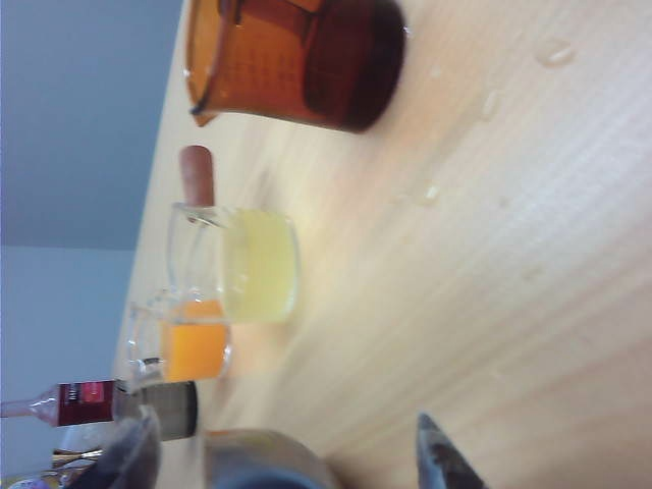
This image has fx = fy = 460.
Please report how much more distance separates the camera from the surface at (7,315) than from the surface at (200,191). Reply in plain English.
Around 2.00 meters deeper.
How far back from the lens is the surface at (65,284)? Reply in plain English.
I'd say 2.47 meters.
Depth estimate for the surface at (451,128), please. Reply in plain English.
Maybe 0.14 meters.
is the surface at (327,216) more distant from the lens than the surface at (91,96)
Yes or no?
No
